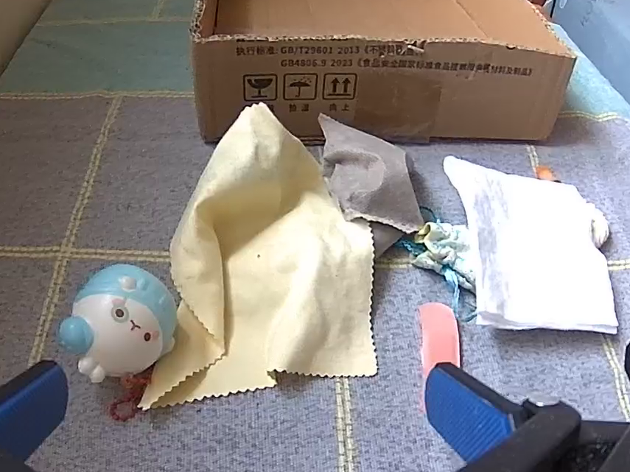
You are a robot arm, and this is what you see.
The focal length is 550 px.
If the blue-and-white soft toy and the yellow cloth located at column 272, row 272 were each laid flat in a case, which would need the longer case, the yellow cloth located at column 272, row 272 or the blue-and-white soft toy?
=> the yellow cloth
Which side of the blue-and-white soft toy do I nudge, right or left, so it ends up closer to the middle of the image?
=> left
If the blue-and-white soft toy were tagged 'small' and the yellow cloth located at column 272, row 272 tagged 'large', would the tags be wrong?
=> no
